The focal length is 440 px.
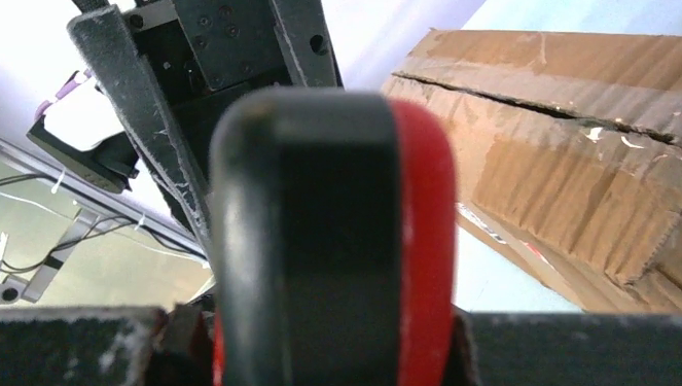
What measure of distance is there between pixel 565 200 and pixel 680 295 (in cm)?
6.6

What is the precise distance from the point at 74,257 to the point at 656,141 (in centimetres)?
88.6

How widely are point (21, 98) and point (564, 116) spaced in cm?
78.0

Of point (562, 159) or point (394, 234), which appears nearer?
point (394, 234)

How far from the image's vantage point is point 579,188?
237mm

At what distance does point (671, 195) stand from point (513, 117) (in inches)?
4.06

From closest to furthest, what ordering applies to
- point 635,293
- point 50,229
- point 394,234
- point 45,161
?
1. point 394,234
2. point 635,293
3. point 45,161
4. point 50,229

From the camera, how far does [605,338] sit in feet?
0.207

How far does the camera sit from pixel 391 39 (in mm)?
825

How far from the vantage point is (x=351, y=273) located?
0.190 feet

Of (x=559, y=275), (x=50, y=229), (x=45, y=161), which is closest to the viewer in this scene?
(x=559, y=275)

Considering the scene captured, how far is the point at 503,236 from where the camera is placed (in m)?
0.312

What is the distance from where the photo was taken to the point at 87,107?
411 mm

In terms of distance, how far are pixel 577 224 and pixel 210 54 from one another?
200 mm

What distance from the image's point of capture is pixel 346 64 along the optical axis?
2.697 ft

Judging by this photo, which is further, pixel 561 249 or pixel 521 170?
pixel 521 170

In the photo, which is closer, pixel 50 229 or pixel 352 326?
pixel 352 326

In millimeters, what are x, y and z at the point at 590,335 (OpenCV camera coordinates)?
(36, 21, 66)

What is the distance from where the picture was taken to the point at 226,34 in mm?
193

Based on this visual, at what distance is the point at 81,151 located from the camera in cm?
47.8

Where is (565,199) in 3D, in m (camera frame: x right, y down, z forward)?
(0.120, 0.003, 0.241)

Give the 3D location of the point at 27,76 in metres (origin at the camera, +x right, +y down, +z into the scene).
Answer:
(-0.500, -0.185, 0.671)

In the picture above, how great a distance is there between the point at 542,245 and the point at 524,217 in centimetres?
1.8
